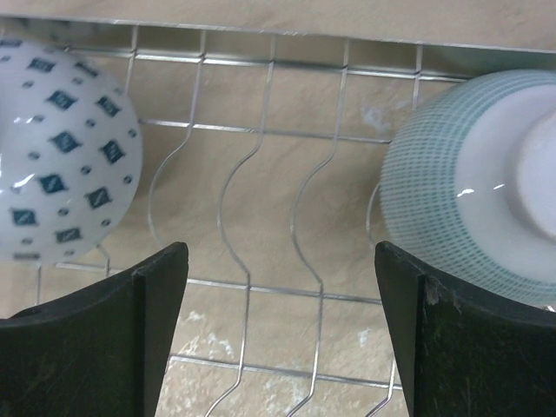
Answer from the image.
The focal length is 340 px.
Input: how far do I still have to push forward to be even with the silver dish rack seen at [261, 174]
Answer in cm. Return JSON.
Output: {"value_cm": 8}
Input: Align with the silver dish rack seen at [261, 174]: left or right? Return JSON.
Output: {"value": "left"}
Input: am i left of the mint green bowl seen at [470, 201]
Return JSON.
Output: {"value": true}
